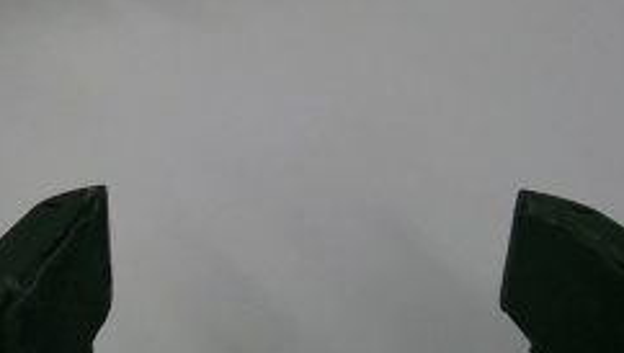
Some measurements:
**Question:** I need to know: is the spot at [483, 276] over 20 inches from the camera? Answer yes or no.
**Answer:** no

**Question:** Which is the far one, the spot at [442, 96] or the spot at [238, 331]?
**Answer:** I'd go with the spot at [442, 96].

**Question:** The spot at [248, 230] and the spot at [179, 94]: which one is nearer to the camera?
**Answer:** The spot at [248, 230] is in front.

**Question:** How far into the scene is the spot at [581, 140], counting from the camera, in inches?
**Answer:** 9.1 inches or so.

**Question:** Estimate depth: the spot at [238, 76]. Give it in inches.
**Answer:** Looks like 10.3 inches.

